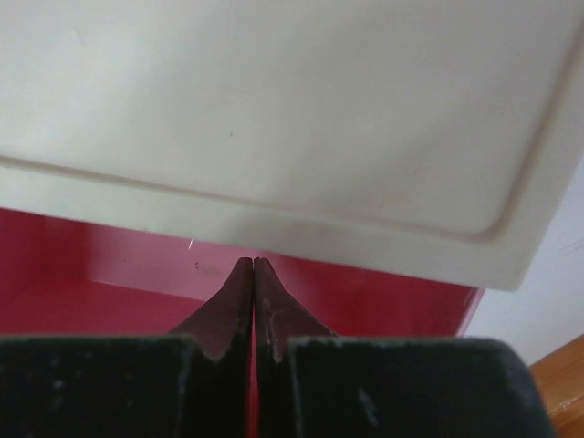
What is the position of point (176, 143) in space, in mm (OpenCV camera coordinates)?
(-23, -15, 76)

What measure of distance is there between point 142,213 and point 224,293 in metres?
0.034

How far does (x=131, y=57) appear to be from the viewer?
2.76 inches

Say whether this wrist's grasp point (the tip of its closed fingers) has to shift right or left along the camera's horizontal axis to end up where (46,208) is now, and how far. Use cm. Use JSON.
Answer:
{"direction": "left", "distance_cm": 3.7}

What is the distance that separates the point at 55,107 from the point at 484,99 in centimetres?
8.2

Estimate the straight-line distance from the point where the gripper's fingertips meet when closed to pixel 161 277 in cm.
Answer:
6.6

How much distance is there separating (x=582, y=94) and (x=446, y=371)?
72 millimetres

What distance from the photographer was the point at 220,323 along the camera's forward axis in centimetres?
8.3

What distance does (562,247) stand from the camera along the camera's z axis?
14.27 inches

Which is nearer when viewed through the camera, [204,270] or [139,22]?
[139,22]

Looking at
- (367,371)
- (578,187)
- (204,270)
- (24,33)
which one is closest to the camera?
(367,371)

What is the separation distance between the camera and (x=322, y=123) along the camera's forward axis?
0.253 feet

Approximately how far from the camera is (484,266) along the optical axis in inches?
3.47

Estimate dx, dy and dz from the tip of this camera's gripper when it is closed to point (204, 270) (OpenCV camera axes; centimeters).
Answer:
(-2.8, 0.8, 4.3)

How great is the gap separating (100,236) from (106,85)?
0.132m

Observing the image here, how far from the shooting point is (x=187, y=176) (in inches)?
3.11

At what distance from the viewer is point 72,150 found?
0.075 m

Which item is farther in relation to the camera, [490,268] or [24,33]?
[490,268]

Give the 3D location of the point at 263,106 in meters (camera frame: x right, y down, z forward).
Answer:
(-0.006, -0.021, 0.075)

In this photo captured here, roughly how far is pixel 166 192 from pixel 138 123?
14mm

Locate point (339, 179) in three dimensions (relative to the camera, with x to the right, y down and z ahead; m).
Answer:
(0.009, -0.008, 0.081)

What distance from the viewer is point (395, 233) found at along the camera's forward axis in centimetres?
8.5

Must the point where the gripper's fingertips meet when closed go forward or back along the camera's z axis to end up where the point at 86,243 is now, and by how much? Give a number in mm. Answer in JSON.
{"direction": "forward", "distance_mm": 37}

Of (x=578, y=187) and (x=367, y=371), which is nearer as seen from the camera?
(x=367, y=371)

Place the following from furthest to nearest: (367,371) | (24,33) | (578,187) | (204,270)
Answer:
(578,187), (204,270), (24,33), (367,371)

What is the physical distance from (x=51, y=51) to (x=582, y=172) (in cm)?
38.6

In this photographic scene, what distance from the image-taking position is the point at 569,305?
0.385 metres
